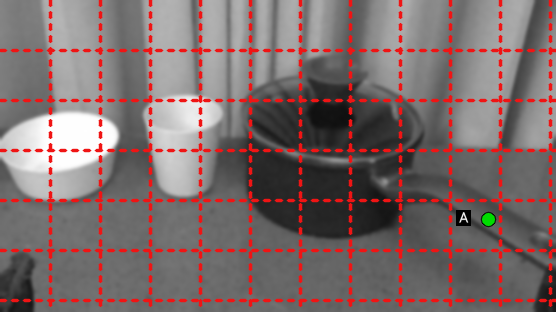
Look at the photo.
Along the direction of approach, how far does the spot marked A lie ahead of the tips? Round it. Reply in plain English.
Looks like 0.26 m.

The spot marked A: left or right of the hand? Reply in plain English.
Easy: right.

